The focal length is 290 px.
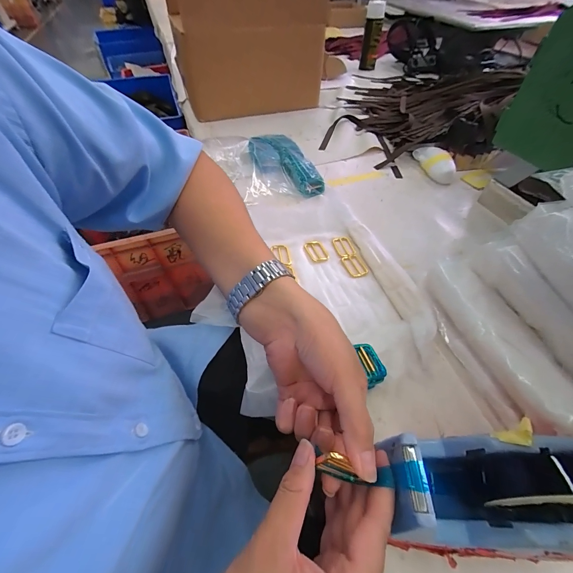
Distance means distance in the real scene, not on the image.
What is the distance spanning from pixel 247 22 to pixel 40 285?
2.900 feet

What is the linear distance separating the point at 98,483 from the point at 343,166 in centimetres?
68.9

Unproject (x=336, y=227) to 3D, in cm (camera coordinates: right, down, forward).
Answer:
(8.7, -10.3, 49.9)

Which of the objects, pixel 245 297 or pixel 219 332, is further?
pixel 219 332

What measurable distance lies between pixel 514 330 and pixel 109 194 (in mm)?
431

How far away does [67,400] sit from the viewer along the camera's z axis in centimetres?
17.8

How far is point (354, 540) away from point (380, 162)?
2.255 feet

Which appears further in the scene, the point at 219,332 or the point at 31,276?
the point at 219,332

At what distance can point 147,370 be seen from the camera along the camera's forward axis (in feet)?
0.82

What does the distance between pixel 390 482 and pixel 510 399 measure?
170 millimetres

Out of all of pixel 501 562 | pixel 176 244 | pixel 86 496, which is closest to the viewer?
pixel 86 496

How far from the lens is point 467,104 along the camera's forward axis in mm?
739

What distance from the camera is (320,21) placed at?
0.73 meters

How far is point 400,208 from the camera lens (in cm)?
57.5

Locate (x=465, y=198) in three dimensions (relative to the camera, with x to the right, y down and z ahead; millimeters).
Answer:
(360, -176, 575)

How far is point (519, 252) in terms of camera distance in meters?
0.30

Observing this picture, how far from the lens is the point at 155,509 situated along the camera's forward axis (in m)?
0.22

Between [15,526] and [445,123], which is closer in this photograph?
[15,526]

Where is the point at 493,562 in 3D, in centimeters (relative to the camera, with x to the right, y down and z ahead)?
(17.1, 22.8, 23.6)

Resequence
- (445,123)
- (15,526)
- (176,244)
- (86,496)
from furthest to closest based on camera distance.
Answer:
(176,244) → (445,123) → (86,496) → (15,526)

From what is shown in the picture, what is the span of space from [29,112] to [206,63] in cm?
87.7

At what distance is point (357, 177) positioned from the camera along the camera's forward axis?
0.63 meters

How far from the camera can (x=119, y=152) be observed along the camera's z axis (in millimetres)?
240
